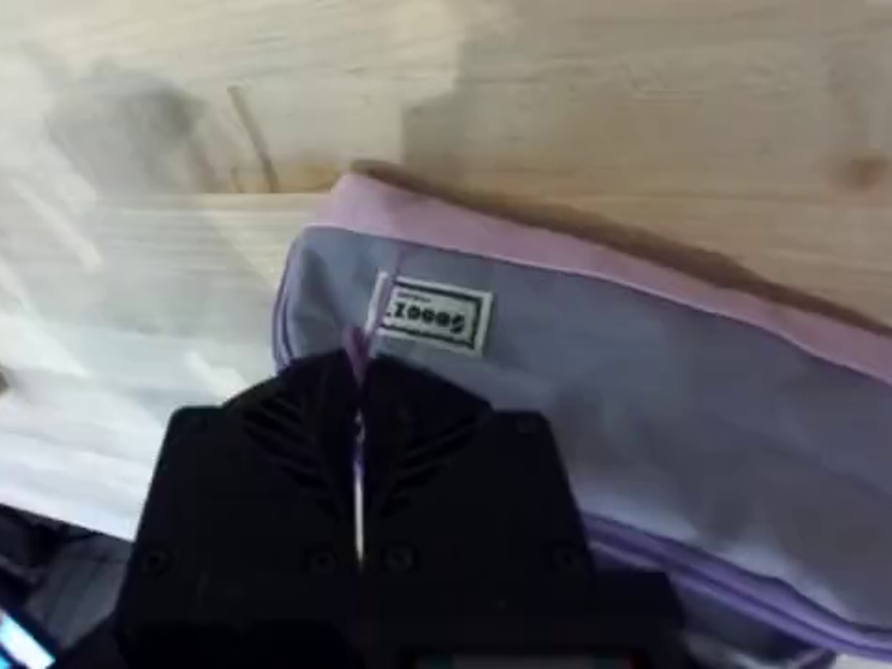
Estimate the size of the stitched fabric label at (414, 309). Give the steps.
Real size ≈ 4.0 cm
Edge pixels: (370, 301), (487, 324)
Apparent size = √((487 − 370)² + (324 − 301)²) = 119 px
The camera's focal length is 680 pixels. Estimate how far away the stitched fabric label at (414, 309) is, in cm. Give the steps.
Depth = focal length × real size / apparent size = 680 × 4.0 / 119 = 22.9 cm
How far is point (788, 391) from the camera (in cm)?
19.1
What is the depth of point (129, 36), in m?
0.258
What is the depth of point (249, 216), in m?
0.295
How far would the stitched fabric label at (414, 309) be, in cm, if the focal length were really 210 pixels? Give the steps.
Depth = focal length × real size / apparent size = 210 × 4.0 / 119 = 7.1 cm
